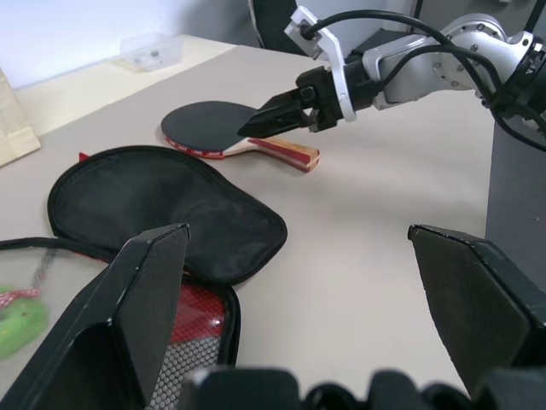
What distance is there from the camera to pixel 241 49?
864mm

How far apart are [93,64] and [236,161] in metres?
0.554

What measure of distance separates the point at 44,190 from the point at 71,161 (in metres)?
0.065

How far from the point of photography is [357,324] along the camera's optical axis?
271 mm

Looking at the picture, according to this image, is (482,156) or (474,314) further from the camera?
(482,156)

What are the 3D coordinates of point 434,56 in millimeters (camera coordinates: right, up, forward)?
(139, 131, 290)

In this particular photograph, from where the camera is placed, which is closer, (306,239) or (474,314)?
(474,314)

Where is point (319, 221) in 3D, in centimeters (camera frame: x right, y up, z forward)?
(4.8, -1.5, 36.2)

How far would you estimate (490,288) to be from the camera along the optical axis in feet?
0.222

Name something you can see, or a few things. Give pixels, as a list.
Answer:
- paddle (210, 126)

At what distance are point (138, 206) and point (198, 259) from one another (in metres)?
0.104

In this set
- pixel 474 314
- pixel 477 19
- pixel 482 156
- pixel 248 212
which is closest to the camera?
pixel 474 314

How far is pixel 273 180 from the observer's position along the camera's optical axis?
421 millimetres

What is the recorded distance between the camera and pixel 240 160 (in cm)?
45.7

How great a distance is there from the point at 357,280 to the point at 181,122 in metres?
0.361

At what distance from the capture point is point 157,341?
0.243 feet

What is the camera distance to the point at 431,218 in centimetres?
36.4

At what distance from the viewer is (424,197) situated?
39.2 centimetres
